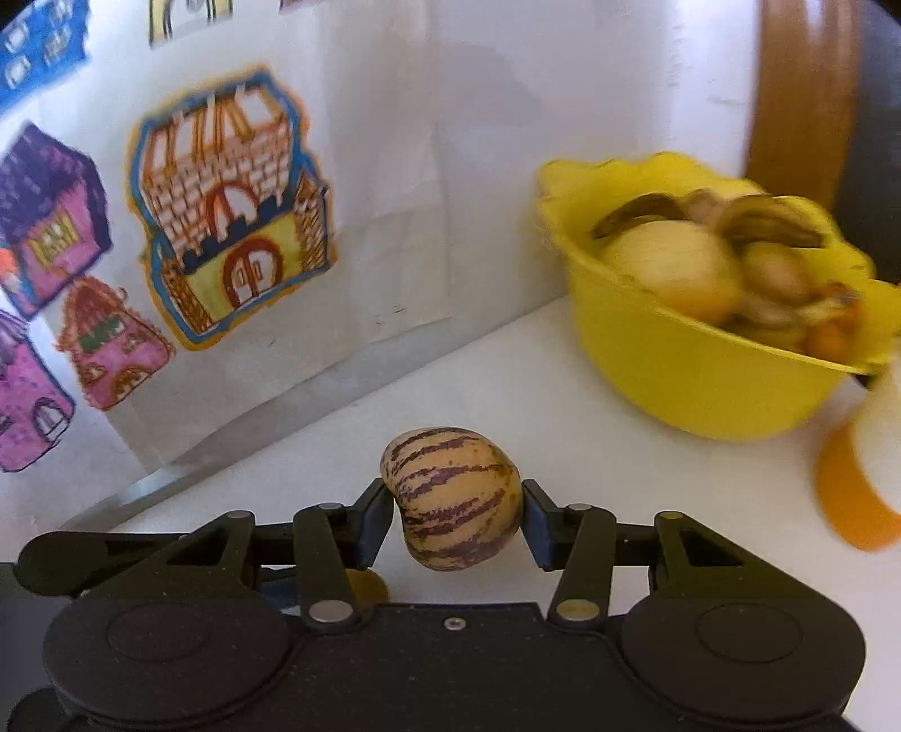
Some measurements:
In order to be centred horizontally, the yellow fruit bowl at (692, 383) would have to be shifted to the left.
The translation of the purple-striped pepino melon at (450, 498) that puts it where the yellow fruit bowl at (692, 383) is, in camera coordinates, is 4in to the right, 1in up and 2in forward.
